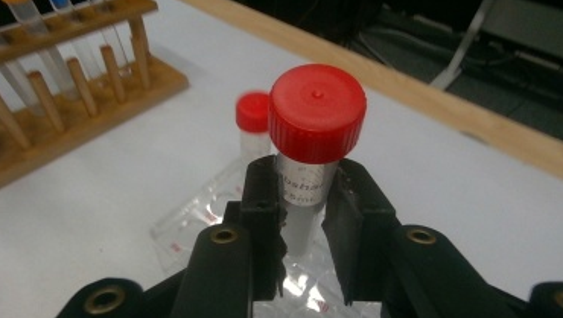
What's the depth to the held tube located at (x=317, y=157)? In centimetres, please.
Its depth is about 6.1 cm.
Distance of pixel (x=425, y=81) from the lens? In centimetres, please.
Depth: 160.9 cm.
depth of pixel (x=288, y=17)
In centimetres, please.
148.0 cm from the camera.
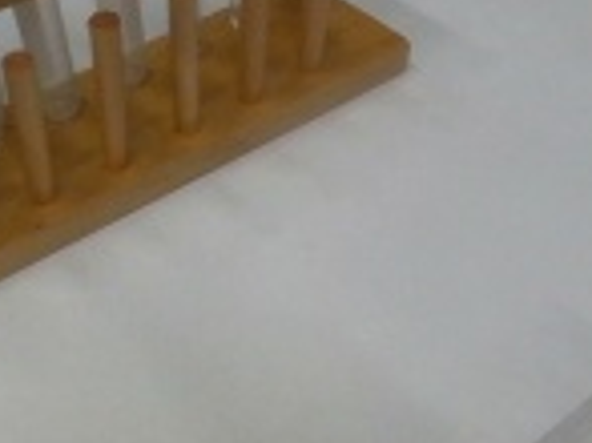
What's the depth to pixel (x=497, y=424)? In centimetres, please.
Its depth is about 25.9 cm.
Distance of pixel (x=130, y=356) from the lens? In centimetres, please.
Depth: 26.7 cm.
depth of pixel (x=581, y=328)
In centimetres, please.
28.6 cm from the camera.
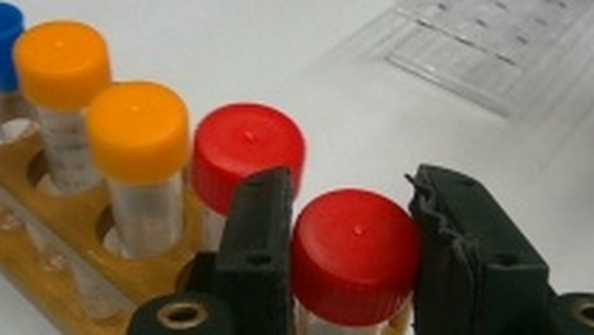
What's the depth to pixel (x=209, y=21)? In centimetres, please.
Its depth is about 38.0 cm.
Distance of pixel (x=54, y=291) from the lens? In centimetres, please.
Depth: 22.2 cm.
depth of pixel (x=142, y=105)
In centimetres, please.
12.6 cm from the camera.
